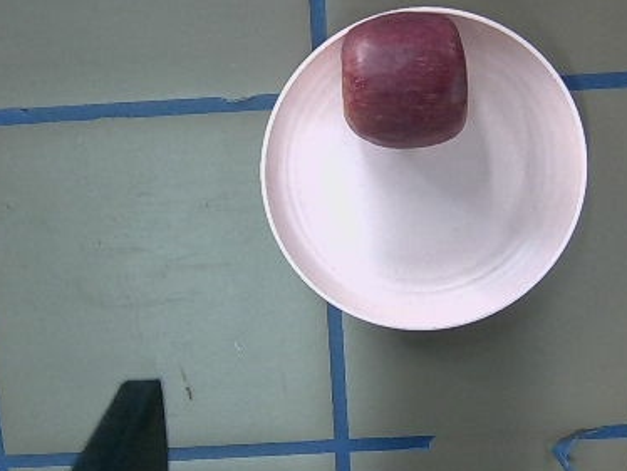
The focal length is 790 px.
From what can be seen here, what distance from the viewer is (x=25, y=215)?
515 mm

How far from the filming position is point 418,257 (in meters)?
0.503

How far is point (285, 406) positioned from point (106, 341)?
12.8cm

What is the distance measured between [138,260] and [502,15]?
279mm

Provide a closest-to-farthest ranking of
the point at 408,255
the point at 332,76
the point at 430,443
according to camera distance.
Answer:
the point at 332,76, the point at 408,255, the point at 430,443

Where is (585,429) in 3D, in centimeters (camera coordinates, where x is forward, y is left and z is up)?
(53.3, -18.6, -13.3)

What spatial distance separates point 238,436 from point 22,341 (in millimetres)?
159

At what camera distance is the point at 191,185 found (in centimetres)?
50.5

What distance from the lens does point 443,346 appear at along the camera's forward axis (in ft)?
1.718

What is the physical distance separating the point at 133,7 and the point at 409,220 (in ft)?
0.710

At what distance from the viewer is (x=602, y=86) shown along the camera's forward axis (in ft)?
1.571

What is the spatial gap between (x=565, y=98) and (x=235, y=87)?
201 millimetres

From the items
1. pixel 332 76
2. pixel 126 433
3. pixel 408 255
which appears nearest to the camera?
pixel 126 433

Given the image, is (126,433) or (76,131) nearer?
(126,433)

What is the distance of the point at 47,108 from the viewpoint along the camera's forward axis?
0.498m

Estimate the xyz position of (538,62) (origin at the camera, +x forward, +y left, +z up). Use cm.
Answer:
(45.2, -13.2, 10.1)

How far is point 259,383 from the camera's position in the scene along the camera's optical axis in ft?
1.757

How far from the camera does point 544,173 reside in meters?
0.482

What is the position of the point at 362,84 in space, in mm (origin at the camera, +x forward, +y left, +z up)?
(409, -26, 79)

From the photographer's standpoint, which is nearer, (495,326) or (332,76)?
(332,76)

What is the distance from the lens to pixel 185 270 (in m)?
0.519

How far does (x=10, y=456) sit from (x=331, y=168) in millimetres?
301

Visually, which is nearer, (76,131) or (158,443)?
(158,443)
